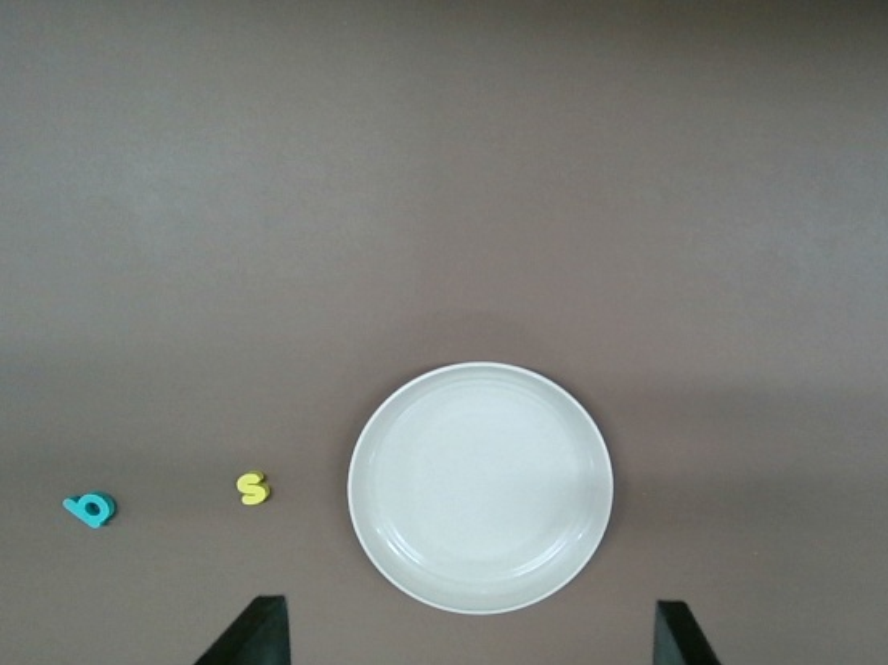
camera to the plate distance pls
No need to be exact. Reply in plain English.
It's 49 cm away.
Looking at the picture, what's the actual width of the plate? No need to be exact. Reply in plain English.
It's about 20 cm across.
